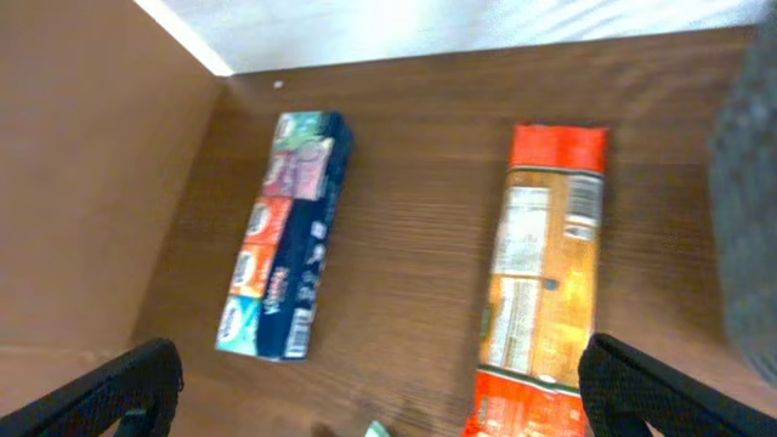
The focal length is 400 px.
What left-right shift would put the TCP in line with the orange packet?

13.7 centimeters to the right.

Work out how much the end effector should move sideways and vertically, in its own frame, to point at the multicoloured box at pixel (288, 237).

9.9 centimeters to the left; 11.5 centimeters down.

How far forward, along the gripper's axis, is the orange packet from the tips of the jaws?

18.7 centimeters.

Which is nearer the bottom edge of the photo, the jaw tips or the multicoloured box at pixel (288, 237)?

The jaw tips.

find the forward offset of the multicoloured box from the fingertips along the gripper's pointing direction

27.2 centimeters.

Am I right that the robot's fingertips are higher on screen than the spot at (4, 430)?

Yes.

